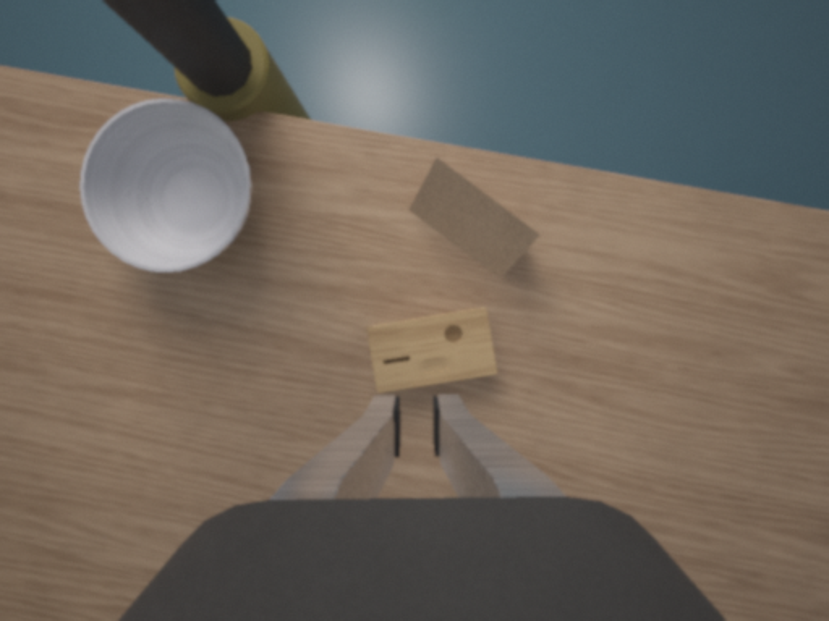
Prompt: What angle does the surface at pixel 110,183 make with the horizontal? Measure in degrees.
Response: 59

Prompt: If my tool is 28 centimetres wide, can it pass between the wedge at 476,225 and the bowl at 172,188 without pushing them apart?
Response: No

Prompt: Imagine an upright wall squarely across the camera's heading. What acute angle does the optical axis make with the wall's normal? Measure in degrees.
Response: 88

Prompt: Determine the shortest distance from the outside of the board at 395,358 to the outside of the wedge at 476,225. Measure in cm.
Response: 3

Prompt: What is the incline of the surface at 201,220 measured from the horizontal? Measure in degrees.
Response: 1

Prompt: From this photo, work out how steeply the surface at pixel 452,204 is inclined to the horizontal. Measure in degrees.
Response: 47

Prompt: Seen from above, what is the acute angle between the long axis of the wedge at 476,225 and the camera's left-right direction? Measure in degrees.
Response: 37

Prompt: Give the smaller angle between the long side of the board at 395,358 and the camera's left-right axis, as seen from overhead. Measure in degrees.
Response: 10

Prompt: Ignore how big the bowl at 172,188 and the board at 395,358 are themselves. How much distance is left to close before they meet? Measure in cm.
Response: 14

